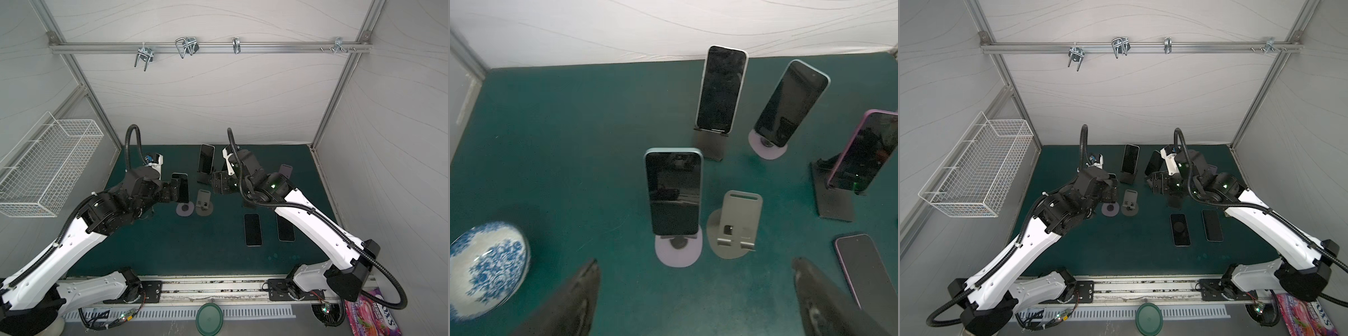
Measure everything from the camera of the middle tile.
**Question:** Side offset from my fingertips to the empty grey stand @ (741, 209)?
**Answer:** Right by 7.3 cm.

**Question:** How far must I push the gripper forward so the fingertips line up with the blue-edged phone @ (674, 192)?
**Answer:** 18.0 cm.

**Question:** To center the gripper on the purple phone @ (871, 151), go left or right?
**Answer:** Right.

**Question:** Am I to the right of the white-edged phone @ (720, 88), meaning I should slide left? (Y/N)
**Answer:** N.

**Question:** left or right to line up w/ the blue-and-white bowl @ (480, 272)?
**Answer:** Left.

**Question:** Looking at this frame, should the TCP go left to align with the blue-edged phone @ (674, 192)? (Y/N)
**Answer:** Y.

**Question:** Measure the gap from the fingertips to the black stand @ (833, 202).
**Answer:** 44.5 cm.

